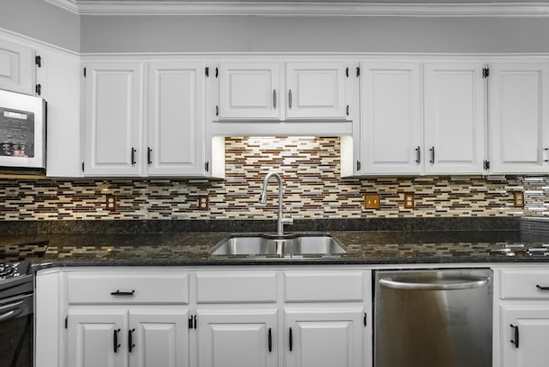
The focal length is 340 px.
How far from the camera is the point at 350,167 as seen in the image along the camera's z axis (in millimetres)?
2139

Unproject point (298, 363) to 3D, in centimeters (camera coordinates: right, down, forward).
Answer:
(11, 85, 160)

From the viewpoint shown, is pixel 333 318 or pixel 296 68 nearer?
pixel 333 318

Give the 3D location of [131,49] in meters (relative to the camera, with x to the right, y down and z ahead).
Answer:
(-0.89, -0.84, 2.11)

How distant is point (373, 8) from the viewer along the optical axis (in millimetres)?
2136

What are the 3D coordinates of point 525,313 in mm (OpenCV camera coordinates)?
(1222, 632, 1640)

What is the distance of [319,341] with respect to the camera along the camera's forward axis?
160cm

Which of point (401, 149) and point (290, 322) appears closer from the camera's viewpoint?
point (290, 322)

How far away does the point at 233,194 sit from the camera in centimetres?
239

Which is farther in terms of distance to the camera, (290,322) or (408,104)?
(408,104)

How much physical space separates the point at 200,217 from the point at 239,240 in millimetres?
345

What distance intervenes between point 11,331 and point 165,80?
1488 millimetres

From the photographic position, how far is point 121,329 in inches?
62.5

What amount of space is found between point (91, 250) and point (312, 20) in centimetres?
188

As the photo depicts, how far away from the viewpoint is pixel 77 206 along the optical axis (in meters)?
2.35

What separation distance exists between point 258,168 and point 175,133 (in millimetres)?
617

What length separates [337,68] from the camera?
2097mm

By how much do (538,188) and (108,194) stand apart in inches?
120

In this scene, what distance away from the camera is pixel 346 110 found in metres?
2.09

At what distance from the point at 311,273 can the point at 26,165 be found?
1.61m

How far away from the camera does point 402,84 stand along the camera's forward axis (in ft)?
6.88
